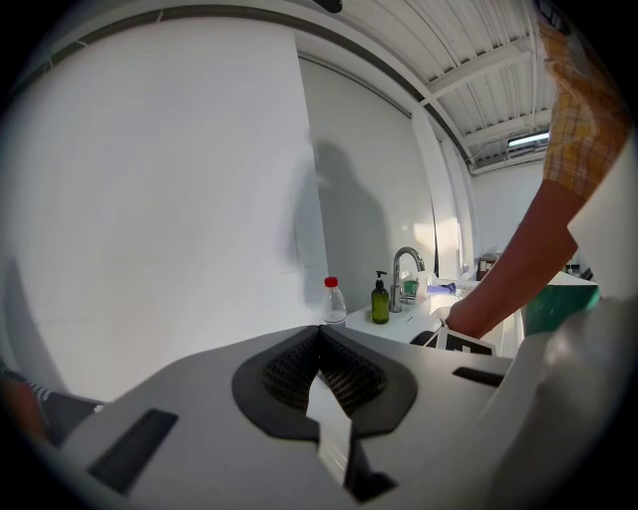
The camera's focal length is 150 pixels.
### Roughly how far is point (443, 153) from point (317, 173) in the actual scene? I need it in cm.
Best guess: 260 cm.

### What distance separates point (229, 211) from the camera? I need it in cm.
That's 36 cm.

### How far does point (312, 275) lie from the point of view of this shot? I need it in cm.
47 cm, roughly.

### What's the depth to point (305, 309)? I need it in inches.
The camera is 18 in from point (305, 309).

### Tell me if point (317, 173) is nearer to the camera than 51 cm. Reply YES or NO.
NO.

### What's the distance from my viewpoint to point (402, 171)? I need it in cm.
Close to 109 cm.

